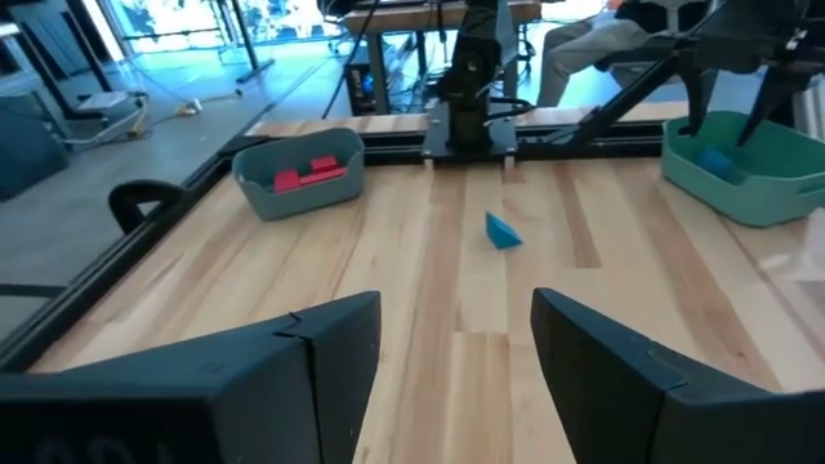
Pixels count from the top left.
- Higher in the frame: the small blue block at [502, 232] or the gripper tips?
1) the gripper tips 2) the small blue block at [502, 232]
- 2) the small blue block at [502, 232]
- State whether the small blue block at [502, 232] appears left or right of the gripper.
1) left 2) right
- 2) right
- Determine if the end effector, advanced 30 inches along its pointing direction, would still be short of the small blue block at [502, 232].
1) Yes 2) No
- 2) No
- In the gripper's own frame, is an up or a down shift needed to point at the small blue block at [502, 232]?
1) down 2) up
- 1) down
